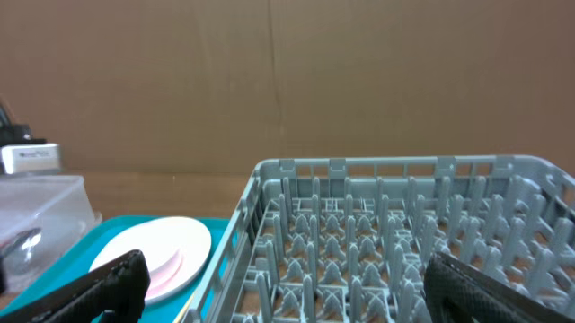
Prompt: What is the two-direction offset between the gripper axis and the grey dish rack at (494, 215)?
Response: right by 30.1 centimetres, down by 17.6 centimetres

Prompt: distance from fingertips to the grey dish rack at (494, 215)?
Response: 44.5 centimetres

